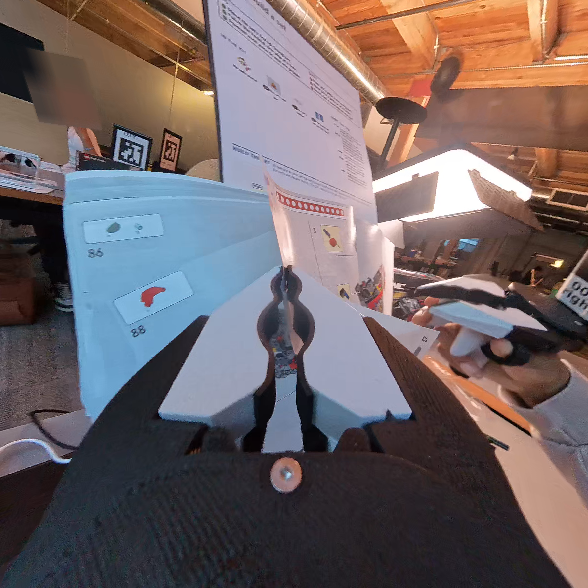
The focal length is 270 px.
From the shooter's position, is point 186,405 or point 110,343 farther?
point 110,343

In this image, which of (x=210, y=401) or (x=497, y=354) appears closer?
(x=210, y=401)

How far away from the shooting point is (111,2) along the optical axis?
3.19 meters

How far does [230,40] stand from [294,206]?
0.18 m

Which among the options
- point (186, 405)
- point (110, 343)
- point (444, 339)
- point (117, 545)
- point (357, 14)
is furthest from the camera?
point (357, 14)

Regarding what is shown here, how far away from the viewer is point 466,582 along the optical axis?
3.9 centimetres

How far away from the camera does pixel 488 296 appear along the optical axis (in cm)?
26.0

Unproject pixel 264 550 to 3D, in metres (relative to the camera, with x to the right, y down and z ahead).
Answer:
(-0.005, 0.040, 0.041)

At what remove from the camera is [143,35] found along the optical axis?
3495 mm

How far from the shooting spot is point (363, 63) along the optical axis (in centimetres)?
333.9

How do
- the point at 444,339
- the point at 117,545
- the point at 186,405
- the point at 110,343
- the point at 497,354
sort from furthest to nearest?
the point at 444,339 > the point at 497,354 > the point at 110,343 > the point at 186,405 > the point at 117,545

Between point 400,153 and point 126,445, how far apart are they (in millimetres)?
4900

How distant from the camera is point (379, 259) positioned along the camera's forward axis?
15.64 inches

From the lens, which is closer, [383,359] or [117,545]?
[117,545]

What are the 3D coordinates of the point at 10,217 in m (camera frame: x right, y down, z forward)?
(-1.160, -0.313, 1.060)

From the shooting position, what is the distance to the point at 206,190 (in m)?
0.20

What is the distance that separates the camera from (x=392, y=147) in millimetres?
4850

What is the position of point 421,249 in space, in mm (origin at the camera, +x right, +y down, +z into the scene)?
(1764, -619, 3754)

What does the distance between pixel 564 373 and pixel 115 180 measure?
43.3 cm

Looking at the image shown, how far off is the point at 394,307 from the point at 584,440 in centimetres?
38.2

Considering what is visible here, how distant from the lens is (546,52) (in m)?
2.92

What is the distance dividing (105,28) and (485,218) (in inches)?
196.24

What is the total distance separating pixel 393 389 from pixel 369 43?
18.291ft
